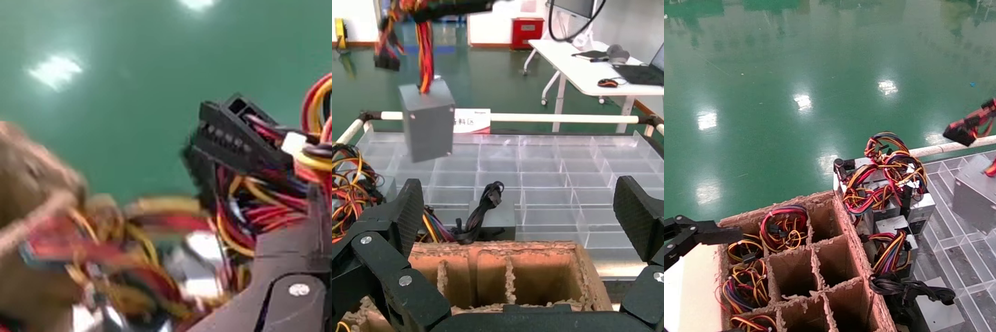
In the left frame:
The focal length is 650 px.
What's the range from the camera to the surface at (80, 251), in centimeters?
Approx. 42.5 centimeters.
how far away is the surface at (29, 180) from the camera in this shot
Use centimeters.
Approx. 54.0 centimeters.
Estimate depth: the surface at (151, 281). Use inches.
Approx. 17.1 inches.
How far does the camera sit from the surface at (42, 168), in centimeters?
Approx. 53.2 centimeters.
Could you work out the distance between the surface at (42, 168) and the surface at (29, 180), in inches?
Approx. 0.6 inches.
